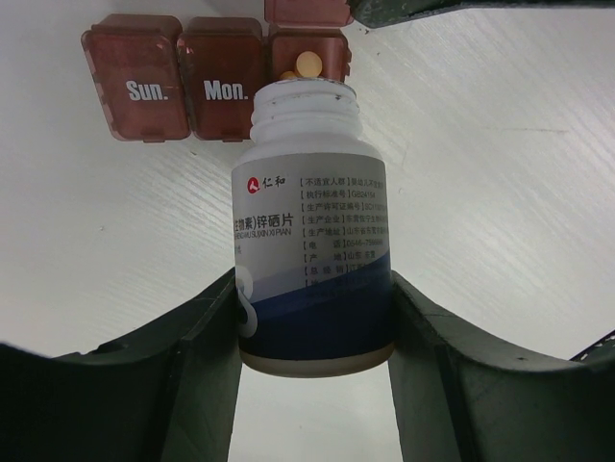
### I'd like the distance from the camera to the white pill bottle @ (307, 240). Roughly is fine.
10 cm

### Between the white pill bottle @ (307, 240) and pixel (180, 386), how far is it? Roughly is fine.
5 cm

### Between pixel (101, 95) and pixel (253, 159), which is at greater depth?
Pixel (101, 95)

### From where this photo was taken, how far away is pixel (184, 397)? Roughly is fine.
8 cm

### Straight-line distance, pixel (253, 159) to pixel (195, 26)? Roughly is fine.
6 cm

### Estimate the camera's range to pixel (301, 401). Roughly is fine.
27 cm

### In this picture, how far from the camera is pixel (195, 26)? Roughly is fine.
12 cm

